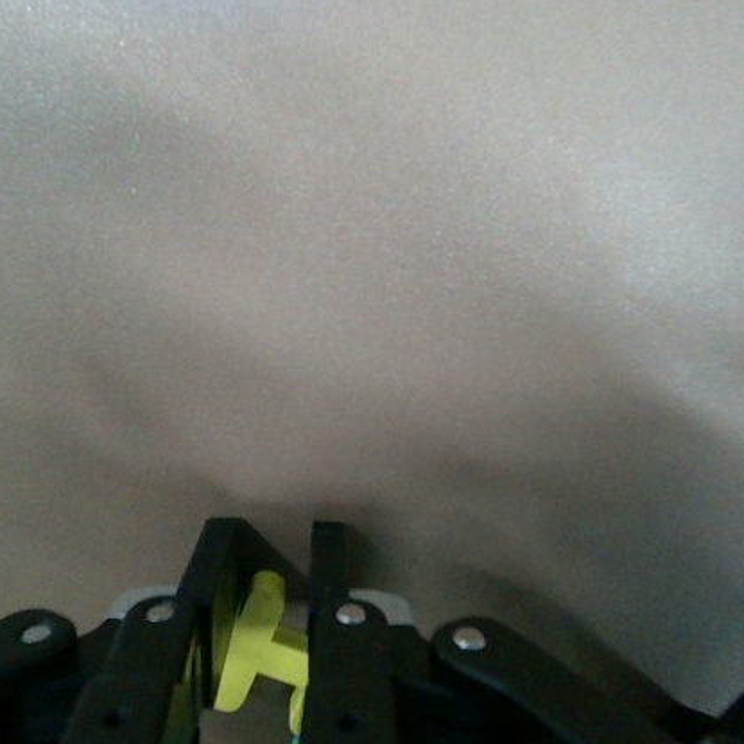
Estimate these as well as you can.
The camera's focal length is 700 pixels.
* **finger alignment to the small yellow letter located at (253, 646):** Left by 3 mm; down by 3 mm
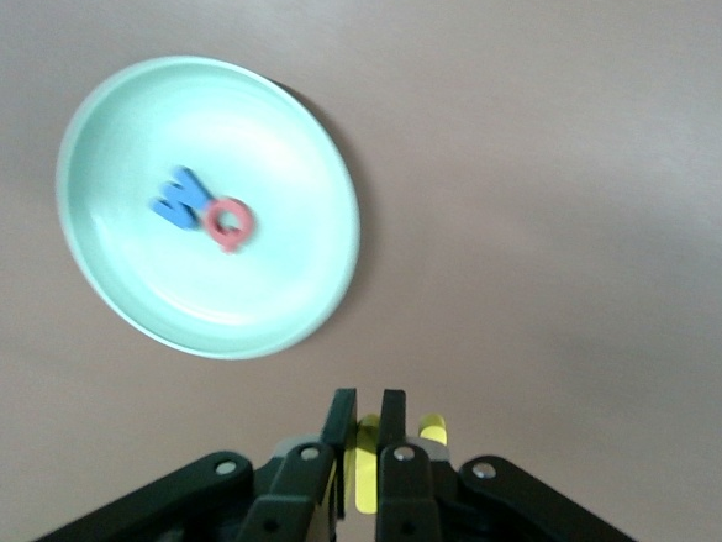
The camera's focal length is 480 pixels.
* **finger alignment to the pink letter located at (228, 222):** Left by 108 mm; up by 67 mm
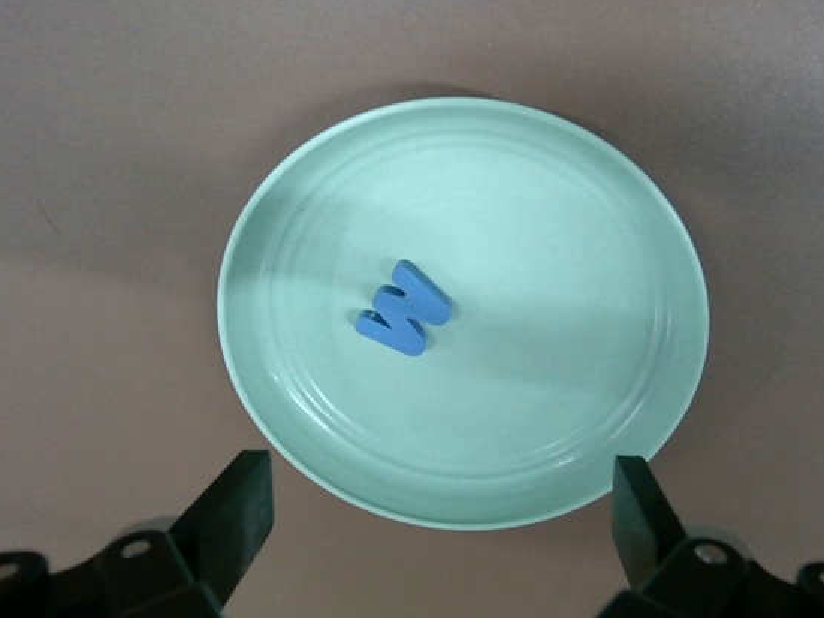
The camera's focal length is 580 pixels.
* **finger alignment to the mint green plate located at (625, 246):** Right by 70 mm; up by 63 mm
